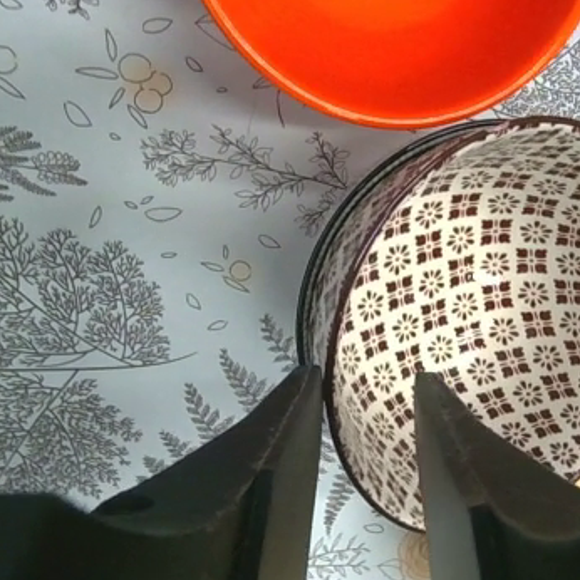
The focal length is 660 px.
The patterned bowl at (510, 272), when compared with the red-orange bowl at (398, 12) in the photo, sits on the right.
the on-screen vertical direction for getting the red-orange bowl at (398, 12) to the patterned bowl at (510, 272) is down
